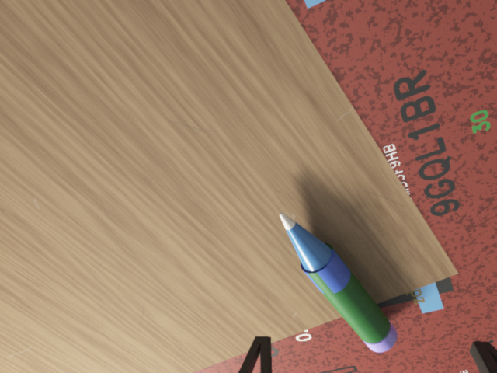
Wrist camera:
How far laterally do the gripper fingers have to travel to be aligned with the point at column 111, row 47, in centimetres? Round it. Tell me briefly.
8 cm to the left.

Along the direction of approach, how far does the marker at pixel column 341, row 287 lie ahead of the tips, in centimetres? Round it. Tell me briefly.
I'd say 4 cm.

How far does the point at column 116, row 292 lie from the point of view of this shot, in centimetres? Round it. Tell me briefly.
Roughly 21 cm from the viewpoint.

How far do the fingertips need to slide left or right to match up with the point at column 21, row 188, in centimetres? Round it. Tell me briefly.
I'd say 13 cm to the left.

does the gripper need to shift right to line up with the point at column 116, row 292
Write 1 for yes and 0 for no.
0

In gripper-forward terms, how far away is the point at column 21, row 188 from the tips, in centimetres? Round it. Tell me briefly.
About 6 cm, forward only.

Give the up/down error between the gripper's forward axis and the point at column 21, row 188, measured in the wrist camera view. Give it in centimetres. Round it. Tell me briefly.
That's 2 cm up, gripper frame.

